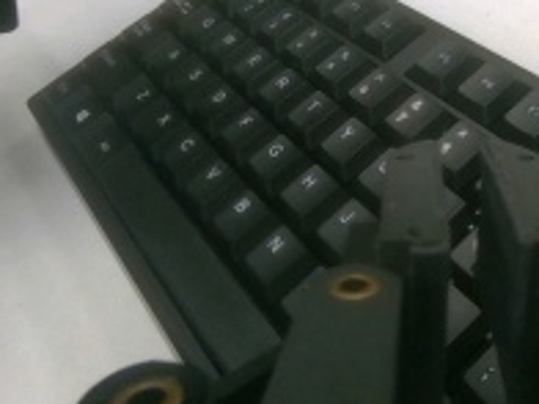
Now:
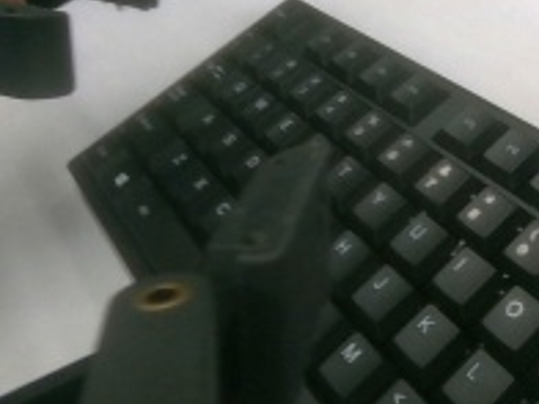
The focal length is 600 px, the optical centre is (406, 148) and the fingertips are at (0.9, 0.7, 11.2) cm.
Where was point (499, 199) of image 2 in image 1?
[471, 133]
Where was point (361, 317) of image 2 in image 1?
[325, 250]
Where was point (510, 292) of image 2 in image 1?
[475, 228]
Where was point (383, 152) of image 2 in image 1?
[354, 86]
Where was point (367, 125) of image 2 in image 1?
[338, 59]
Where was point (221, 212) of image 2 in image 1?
[185, 148]
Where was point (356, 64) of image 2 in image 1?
out of view
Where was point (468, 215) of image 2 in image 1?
[440, 149]
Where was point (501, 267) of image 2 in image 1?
[472, 202]
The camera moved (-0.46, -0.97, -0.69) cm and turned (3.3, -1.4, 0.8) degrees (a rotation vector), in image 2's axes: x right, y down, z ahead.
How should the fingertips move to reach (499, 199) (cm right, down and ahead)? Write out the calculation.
In image 1: (471, 133)
Lens distortion: small
Corrected for the turn = (471, 133) rotated by (-3.3, 1.4, -0.8) degrees = (486, 167)
Disparity in y = 167 - 199 = -32 px
Pixels from centre = 167 - 148 = 19 px
Depth = (focal length × move down - pixels from centre × move ahead) / disparity = (600 × (-0.97) - 19 × (-0.69)) / (-32) = (-582 - (-13.11)) / (-32) = -568.89 / (-32) = 17.8 cm
Right of the camera = (x - centre x) × depth / focal length = (499 - 406) × 17.8 / 600 = 2.8 cm
Down from the camera = (y - centre y) × depth / focal length = (199 - 148) × 17.8 / 600 = 1.5 cm
Offset = (right, down, depth) - fingertips = (2.8, 1.5, 17.8) - (0.9, 0.7, 11.2) = (1.9, 0.8, 6.6) cm
Would closing now pinch that exact spot? no
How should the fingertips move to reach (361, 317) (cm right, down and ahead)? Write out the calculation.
In image 1: (325, 250)
Lens distortion: small
Corrected for the turn = (325, 250) rotated by (-3.3, 1.4, -0.8) degrees = (341, 287)
Disparity in y = 287 - 317 = -30 px
Pixels from centre = 287 - 148 = 139 px
Depth = (focal length × move down - pixels from centre × move ahead) / disparity = (600 × (-0.97) - 139 × (-0.69)) / (-30) = (-582 - (-95.91)) / (-30) = -486.09 / (-30) = 16.2 cm
Right of the camera = (x - centre x) × depth / focal length = (361 - 406) × 16.2 / 600 = -1.2 cm
Down from the camera = (y - centre y) × depth / focal length = (317 - 148) × 16.2 / 600 = 4.6 cm
Offset = (right, down, depth) - fingertips = (-1.2, 4.6, 16.2) - (0.9, 0.7, 11.2) = (-2.1, 3.9, 5.0) cm
Would closing now pinch that exact spot? no
